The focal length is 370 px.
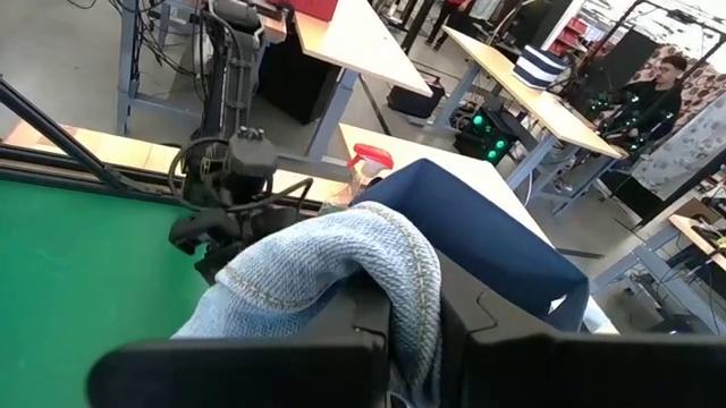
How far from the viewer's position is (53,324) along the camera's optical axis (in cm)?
52.4

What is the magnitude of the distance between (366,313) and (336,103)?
2.052 meters

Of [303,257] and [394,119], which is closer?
[303,257]

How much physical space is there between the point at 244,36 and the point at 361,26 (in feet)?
5.737

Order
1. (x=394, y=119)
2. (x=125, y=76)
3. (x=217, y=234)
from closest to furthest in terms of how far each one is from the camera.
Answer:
(x=217, y=234)
(x=125, y=76)
(x=394, y=119)

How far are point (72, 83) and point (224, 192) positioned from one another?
2.261 metres

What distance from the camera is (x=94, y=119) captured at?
193.4cm

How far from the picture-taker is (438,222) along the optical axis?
30.52 inches

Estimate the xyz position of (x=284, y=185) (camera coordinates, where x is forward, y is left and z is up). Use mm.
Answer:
(908, 199, 49)

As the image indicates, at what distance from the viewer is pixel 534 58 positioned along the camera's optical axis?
2.838 m

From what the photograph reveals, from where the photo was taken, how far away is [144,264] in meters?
0.647

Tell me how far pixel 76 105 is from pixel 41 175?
1680 mm

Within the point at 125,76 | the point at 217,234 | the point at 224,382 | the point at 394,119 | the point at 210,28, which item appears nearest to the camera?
the point at 224,382

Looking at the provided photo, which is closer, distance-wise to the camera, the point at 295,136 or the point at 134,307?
the point at 134,307

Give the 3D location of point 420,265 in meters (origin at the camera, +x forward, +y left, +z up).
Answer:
(0.080, -0.012, -0.013)

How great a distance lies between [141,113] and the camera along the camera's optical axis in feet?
6.805

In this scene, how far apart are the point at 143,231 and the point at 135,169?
144mm

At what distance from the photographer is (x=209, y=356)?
34 millimetres

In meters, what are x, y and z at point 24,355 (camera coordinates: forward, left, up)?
(0.486, 0.456, -0.202)

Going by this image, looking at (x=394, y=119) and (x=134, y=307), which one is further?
(x=394, y=119)

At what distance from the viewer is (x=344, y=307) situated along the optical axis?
67 mm

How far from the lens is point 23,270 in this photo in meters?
0.558

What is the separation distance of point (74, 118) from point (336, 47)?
4.668ft
